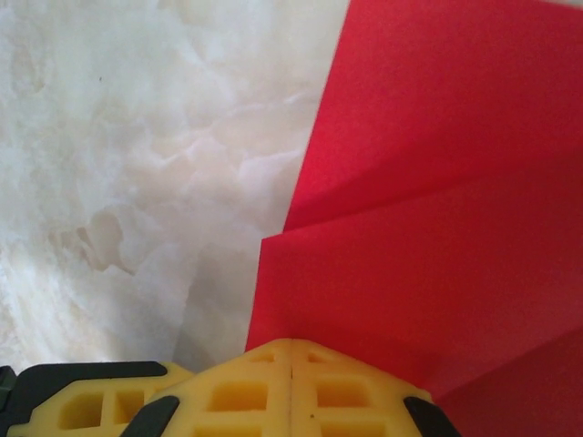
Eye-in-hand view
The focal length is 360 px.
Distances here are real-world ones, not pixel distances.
- How far is pixel (31,246) from pixel (530,299)?
- 0.237 meters.
- Quick one: how much further out is pixel (214,110) than pixel (492,113)?
- 0.039 meters.
- From where the camera stands, is pixel (204,117) or pixel (407,145) closer?
- Pixel (407,145).
- Pixel (530,299) or pixel (31,246): which one is farther away from the camera?
- Pixel (31,246).
- Does pixel (392,394) sit beyond the 0.15 meters mark from the camera?
- Nope.
